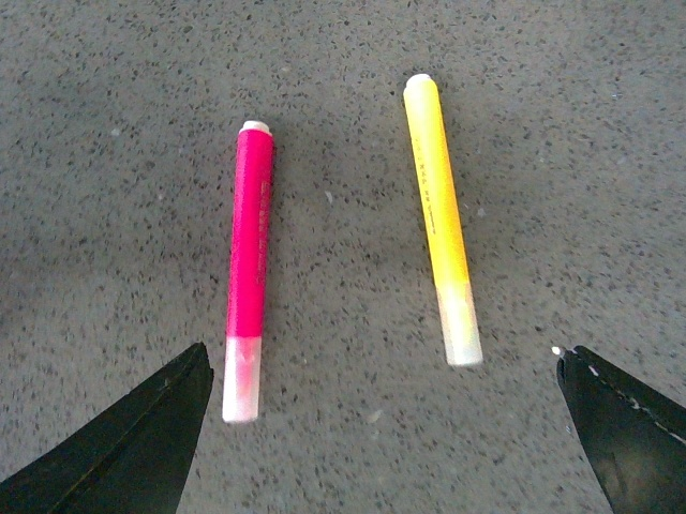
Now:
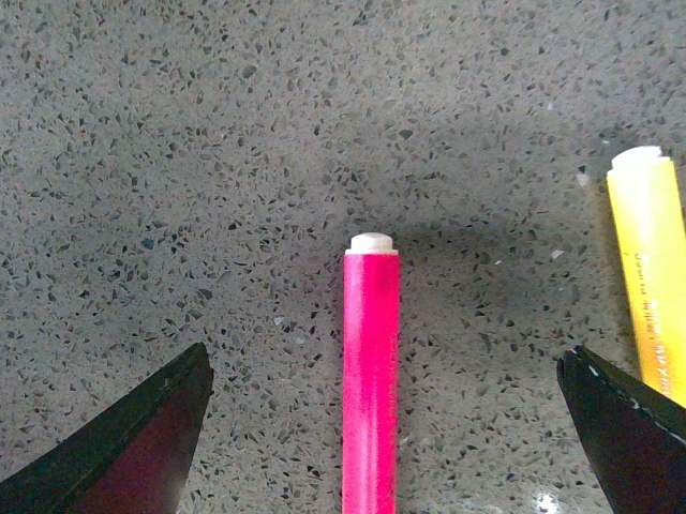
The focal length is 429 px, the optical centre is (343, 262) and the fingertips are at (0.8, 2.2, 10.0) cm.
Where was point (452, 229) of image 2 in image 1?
[310, 127]
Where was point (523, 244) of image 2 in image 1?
[354, 137]
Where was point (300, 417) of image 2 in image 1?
[207, 243]
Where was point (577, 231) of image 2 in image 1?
[388, 130]
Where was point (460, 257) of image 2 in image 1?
[314, 144]
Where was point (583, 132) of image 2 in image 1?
[393, 71]
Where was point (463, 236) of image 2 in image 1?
[316, 131]
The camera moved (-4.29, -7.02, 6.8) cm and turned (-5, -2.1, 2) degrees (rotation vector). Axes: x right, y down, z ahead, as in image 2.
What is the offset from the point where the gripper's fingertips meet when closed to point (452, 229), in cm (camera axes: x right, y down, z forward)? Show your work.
Same point in image 1: (310, 127)
Lens distortion: small
With the camera's turn undone = (310, 127) rotated by (5, 2.1, -2) degrees = (319, 86)
Shift in y = 86 - 229 = -143 px
Pixels from centre = 86 - 262 = -176 px
Depth = (focal length * move down - pixels from centre * move ahead) / shift = (429 * (-7.02) - (-176) * 6.8) / (-143) = (-3011.58 - (-1196.8)) / (-143) = -1814.78 / (-143) = 12.7 cm
Right of the camera = (x - centre x) * depth / focal length = (452 - 343) * 12.7 / 429 = 3.2 cm
Down from the camera = (y - centre y) * depth / focal length = (229 - 262) * 12.7 / 429 = -1.0 cm
From the fingertips = (right, down, depth) - fingertips = (3.2, -1.0, 12.7) - (0.8, 2.2, 10.0) = (2.4, -3.2, 2.7) cm
Between the fingers? no
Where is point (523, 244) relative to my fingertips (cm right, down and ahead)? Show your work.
Same point in image 1: (354, 137)
Lens distortion: small
With the camera's turn undone = (354, 137) rotated by (5, 2.1, -2) degrees = (365, 94)
Shift in x = 365 - 523 = -158 px
Pixels from centre = 365 - 343 = 22 px
Depth = (focal length * move right - pixels from centre * move ahead) / shift = (429 * (-4.29) - 22 * 6.8) / (-158) = (-1840.41 - 149.6) / (-158) = -1990.01 / (-158) = 12.6 cm
Right of the camera = (x - centre x) * depth / focal length = (523 - 343) * 12.6 / 429 = 5.3 cm
Down from the camera = (y - centre y) * depth / focal length = (244 - 262) * 12.6 / 429 = -0.5 cm
From the fingertips = (right, down, depth) - fingertips = (5.3, -0.5, 12.6) - (0.8, 2.2, 10.0) = (4.5, -2.7, 2.6) cm
Between the fingers? no
